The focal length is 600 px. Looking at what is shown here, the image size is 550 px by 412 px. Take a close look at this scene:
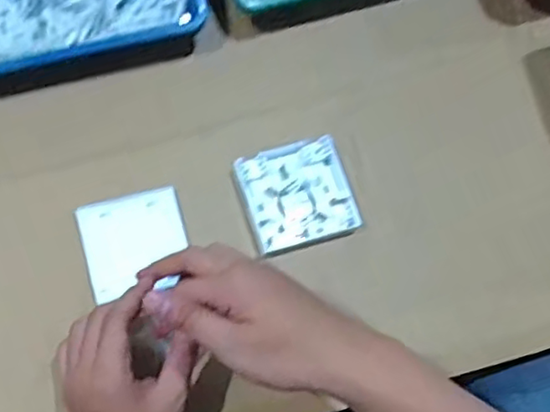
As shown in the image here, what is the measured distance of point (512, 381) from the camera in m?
0.537

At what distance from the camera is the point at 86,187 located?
613 mm

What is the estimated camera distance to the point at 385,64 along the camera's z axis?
614 millimetres

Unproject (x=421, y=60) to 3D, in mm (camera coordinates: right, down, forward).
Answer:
(125, -126, 613)

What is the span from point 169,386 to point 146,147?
0.293 meters

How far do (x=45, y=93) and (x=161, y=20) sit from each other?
0.432 ft

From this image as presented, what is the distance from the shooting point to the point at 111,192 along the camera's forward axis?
0.625 m

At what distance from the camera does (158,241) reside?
0.512m

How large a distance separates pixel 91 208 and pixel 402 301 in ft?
1.006

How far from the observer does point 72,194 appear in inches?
23.89

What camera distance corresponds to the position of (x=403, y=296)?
1.977 feet

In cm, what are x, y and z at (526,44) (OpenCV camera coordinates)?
(22.1, -14.0, 64.2)

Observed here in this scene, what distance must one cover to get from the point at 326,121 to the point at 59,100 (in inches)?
10.30

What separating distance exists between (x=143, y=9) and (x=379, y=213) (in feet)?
0.948

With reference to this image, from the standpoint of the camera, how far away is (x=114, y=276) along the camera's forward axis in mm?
492

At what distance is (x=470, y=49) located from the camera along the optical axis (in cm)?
62.5

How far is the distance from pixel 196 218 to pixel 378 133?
0.195 meters

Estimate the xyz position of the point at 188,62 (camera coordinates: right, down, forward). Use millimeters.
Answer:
(-89, -138, 614)

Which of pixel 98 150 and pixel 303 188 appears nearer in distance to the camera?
pixel 303 188
